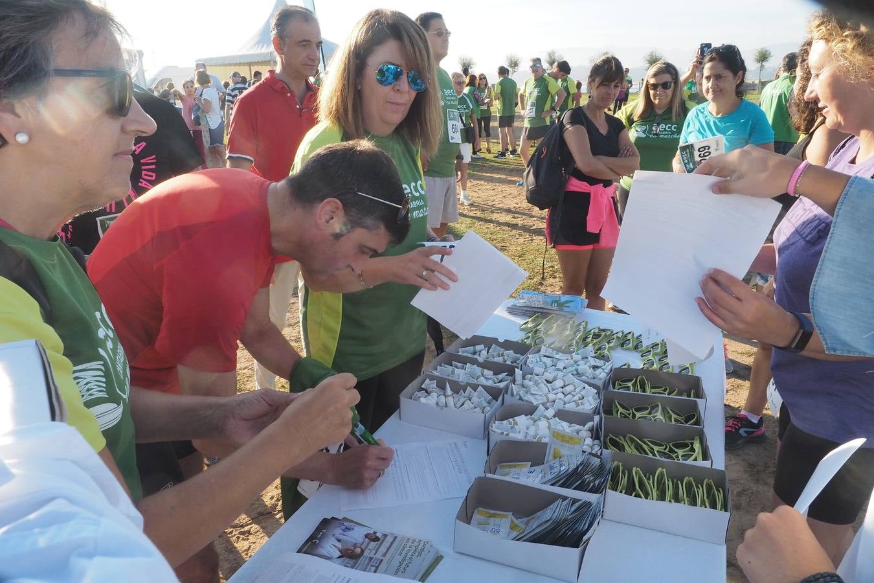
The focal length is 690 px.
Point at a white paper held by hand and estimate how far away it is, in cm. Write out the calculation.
Position in the image: (682, 251)
Endpoints: (643, 322), (720, 179)
Size in the image = sqrt((720 - 643)^2 + (322 - 179)^2) = 162 px
True size ≈ 29.7 cm
Depth = focal length * true size / size in the image = 690 * 29.7 / 162 = 126.5 cm
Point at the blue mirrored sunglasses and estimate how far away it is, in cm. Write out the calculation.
Position in the image: (395, 74)
Endpoints: (373, 69), (426, 84)
Size in the image = sqrt((426 - 373)^2 + (84 - 69)^2) = 55 px
True size ≈ 13.7 cm
Depth = focal length * true size / size in the image = 690 * 13.7 / 55 = 171.9 cm
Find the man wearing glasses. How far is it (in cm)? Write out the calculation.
Position in the image: (277, 129)
Endpoints: (259, 387), (287, 6)
Size in the image = sqrt((287 - 259)^2 + (387 - 6)^2) = 382 px
True size ≈ 150.6 cm
Depth = focal length * true size / size in the image = 690 * 150.6 / 382 = 272.0 cm
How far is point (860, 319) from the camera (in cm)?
116.8
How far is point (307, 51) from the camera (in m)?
2.838
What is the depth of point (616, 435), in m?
1.442
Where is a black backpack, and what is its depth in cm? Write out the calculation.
Position in the image: (548, 170)
Endpoints: (539, 208), (569, 109)
Size in the image = sqrt((569 - 539)^2 + (208 - 109)^2) = 103 px
True size ≈ 41.4 cm
Depth = focal length * true size / size in the image = 690 * 41.4 / 103 = 277.3 cm
